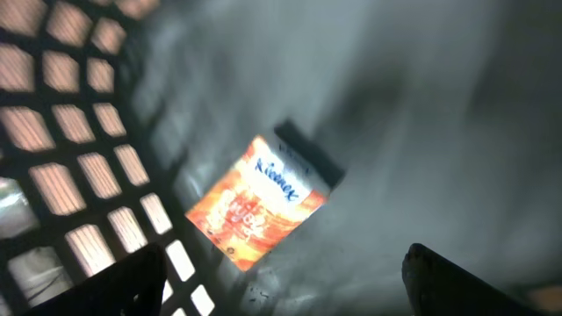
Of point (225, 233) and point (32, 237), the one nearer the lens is point (32, 237).
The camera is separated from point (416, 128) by 16.0 cm.
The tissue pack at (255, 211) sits 16.6 cm from the camera.
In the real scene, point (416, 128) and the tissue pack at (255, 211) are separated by 10.3 cm, point to point.
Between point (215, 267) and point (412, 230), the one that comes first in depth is point (412, 230).
